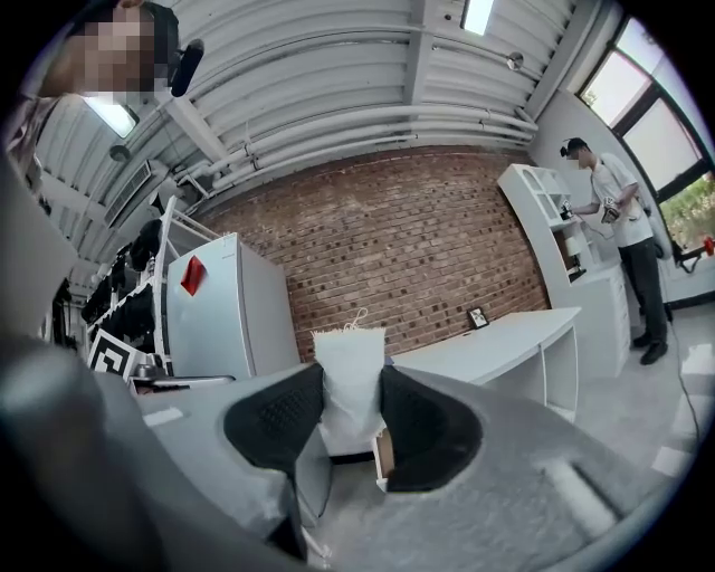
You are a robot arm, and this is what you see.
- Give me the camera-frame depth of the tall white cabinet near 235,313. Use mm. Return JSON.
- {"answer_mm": 562}
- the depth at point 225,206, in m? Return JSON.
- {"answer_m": 1.419}
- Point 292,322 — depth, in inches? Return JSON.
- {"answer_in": 42.6}
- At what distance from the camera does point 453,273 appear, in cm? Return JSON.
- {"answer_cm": 112.6}
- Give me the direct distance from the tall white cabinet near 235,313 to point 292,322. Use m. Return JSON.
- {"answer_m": 0.542}
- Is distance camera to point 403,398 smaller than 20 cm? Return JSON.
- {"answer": true}
